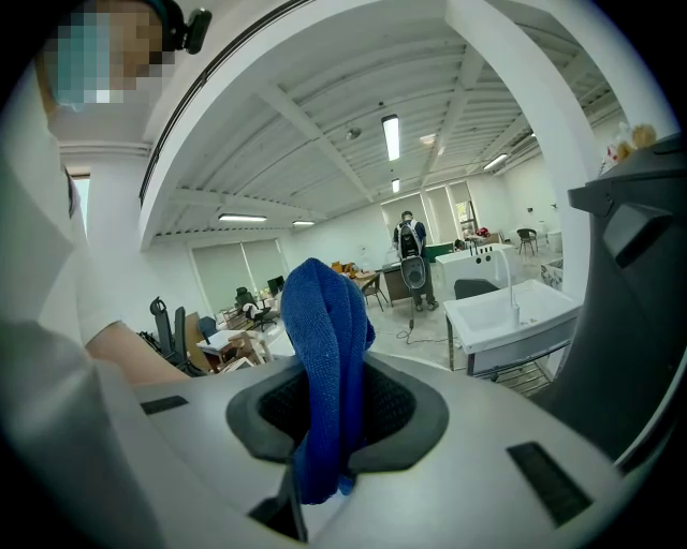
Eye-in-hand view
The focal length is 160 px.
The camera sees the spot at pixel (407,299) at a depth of 118.0in.
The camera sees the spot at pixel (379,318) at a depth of 103.0in.
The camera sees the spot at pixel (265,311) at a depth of 152.6in.
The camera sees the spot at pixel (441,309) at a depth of 87.1in.
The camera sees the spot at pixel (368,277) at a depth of 157.6in.
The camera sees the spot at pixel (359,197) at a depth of 189.0in.
